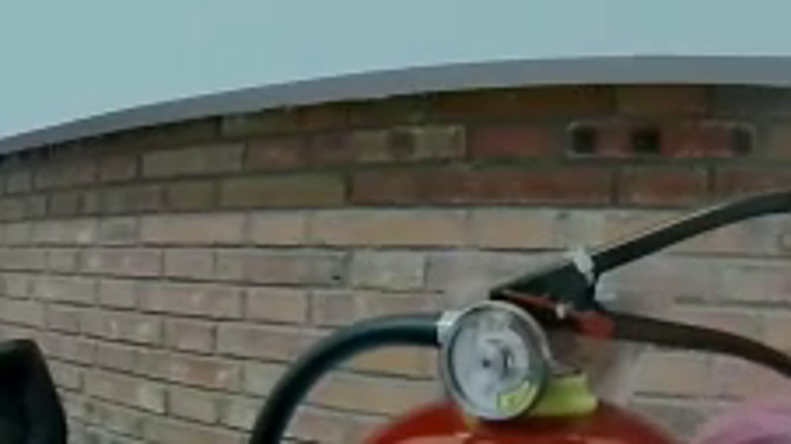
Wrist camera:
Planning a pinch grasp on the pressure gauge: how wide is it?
The span of the pressure gauge from edge to edge is 1.3 in.
